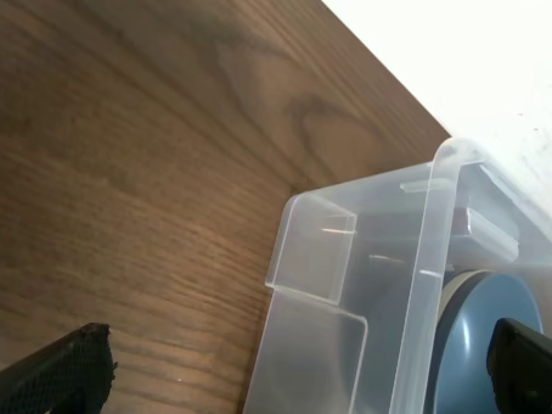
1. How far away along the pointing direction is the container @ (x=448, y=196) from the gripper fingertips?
3.8 in
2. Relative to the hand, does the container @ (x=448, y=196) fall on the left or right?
right
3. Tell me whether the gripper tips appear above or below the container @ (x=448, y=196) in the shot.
below
